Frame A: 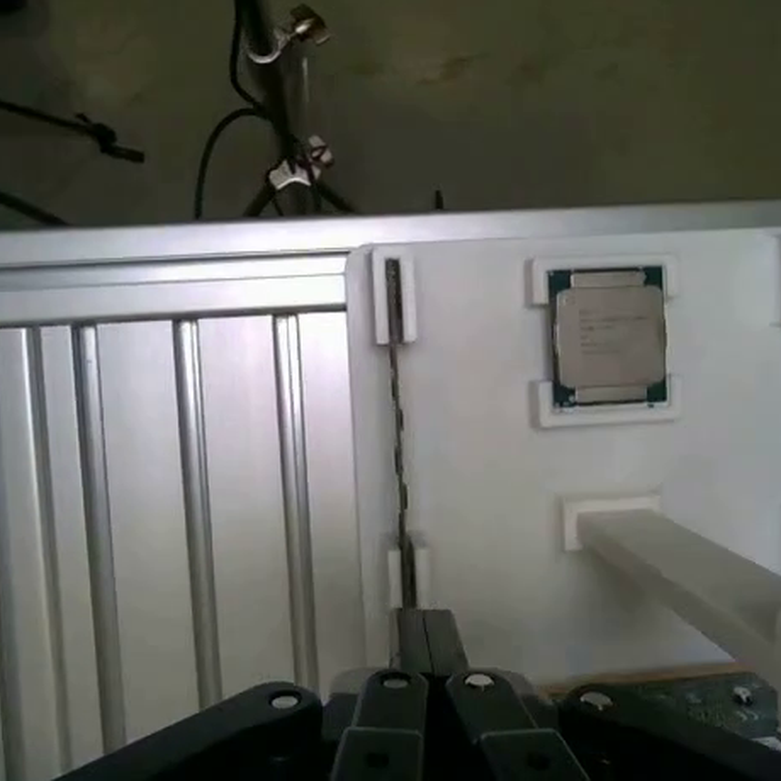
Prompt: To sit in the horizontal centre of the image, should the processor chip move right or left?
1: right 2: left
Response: 2

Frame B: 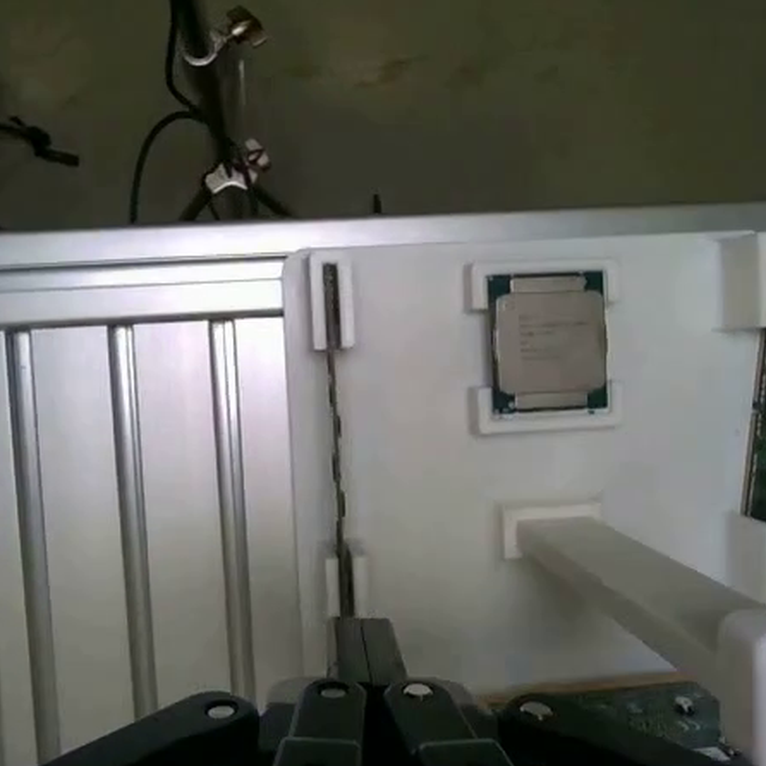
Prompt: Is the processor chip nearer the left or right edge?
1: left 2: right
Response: 2

